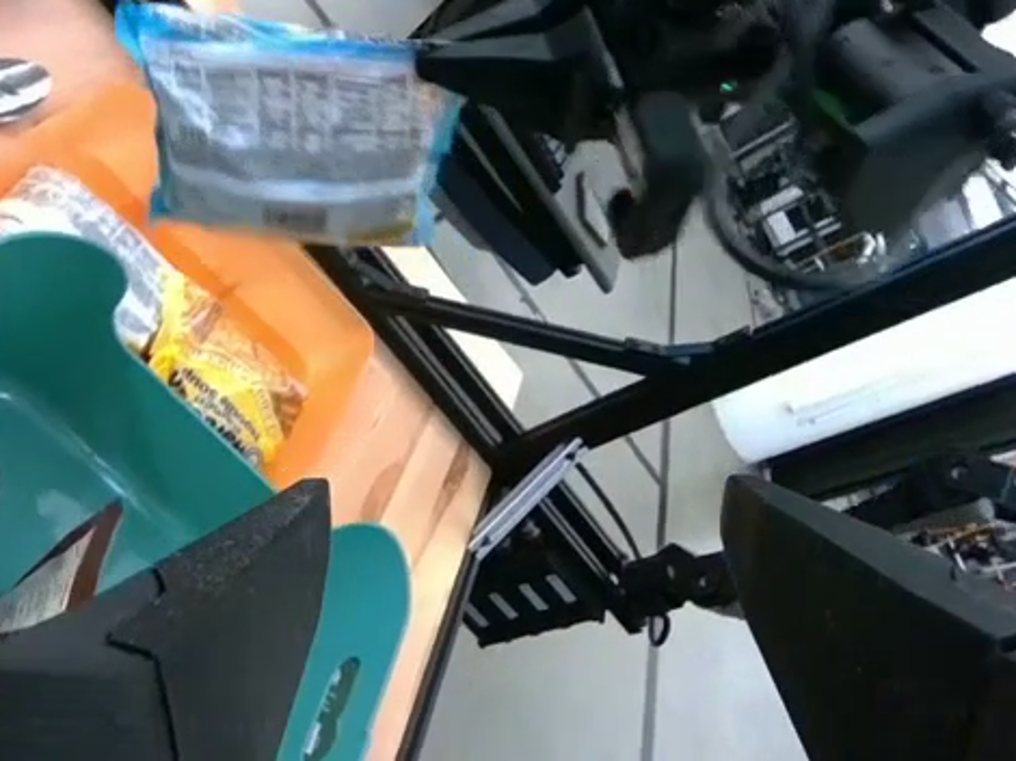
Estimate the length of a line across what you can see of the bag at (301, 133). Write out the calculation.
Actual size ≈ 12.5 cm
Opposite edges: (159, 112), (444, 155)
Size in pixels = √((444 − 159)² + (155 − 112)²) = 288 px
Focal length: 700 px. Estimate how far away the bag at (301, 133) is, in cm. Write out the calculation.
Depth = focal length × actual size ÷ size in pixels = 700 × 12.5 ÷ 288 = 30.4 cm
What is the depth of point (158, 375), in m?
0.410
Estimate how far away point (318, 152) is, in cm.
31.4
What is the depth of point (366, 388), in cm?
63.6
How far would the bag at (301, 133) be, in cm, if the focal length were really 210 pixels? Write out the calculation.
Depth = focal length × actual size ÷ size in pixels = 210 × 12.5 ÷ 288 = 9.1 cm
